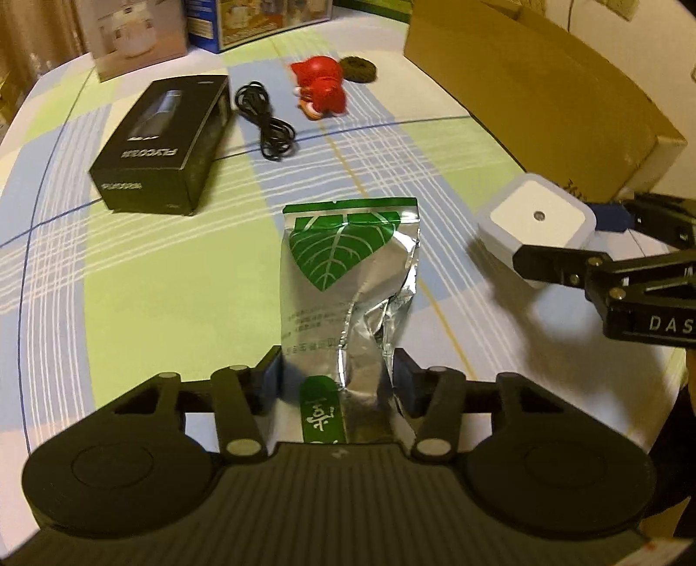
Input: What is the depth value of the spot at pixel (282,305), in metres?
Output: 0.147 m
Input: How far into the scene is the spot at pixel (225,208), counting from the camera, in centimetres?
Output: 21.5 cm
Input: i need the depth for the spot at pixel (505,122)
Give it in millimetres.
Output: 272 mm
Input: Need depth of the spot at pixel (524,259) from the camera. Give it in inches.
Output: 5.8 in
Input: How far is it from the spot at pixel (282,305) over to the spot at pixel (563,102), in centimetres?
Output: 27.2 cm
